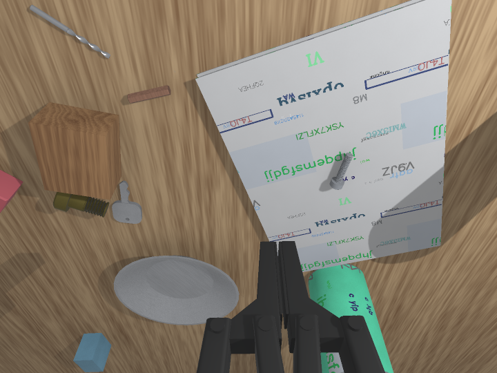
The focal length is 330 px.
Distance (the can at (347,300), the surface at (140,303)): 247 millimetres.
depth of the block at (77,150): 247 millimetres.
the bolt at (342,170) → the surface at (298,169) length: 37 millimetres.
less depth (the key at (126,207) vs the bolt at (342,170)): The bolt.
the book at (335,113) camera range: 251 millimetres.
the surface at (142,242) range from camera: 363 millimetres.
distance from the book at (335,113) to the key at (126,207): 212 millimetres.
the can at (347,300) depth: 343 millimetres.
